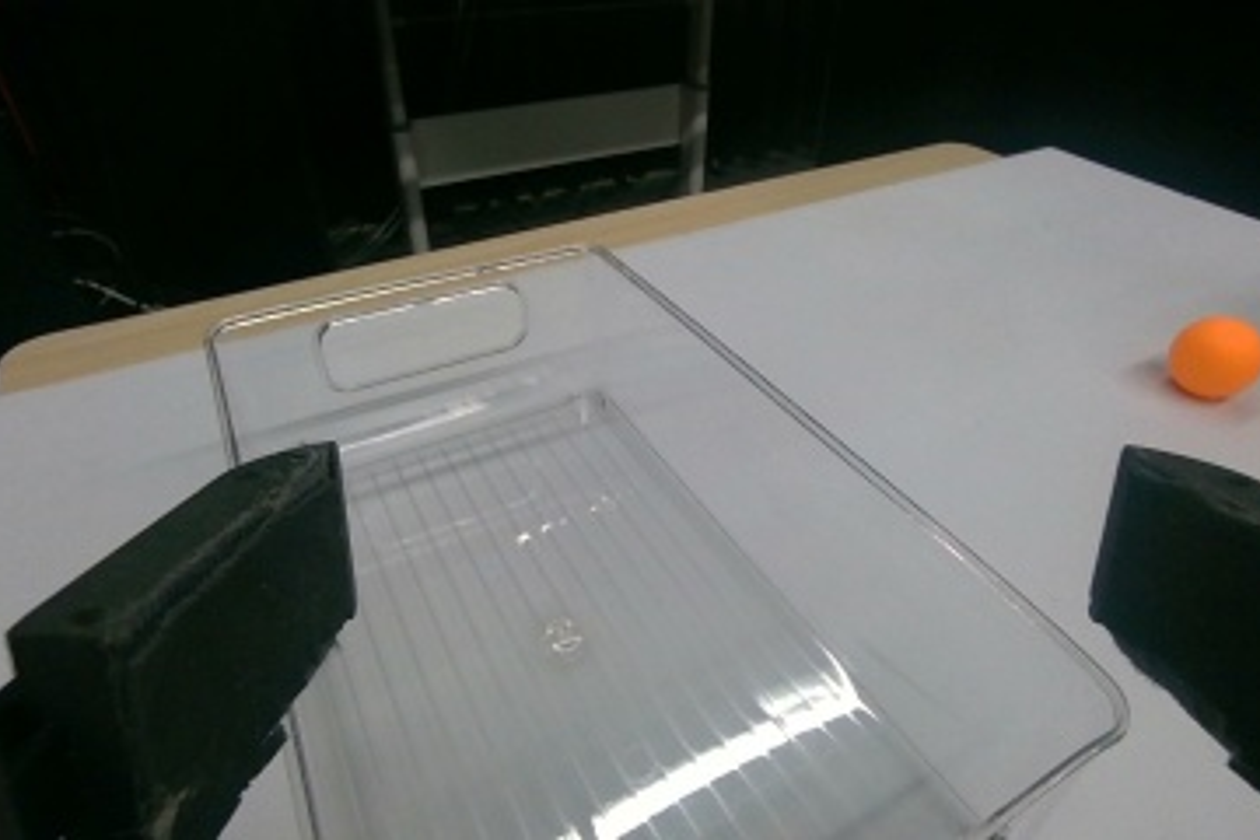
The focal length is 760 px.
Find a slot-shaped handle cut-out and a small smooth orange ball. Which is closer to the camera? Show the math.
Slot-shaped handle cut-out: pixel (383, 344), depth ≈ 40.6 cm
Small smooth orange ball: pixel (1219, 348), depth ≈ 36.6 cm
Depths: 36.6 < 40.6
Answer: small smooth orange ball
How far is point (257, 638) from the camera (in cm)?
6.8
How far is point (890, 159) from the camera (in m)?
0.71
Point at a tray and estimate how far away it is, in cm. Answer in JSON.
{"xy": [677, 645], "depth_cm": 26.2}
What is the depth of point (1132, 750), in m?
0.24
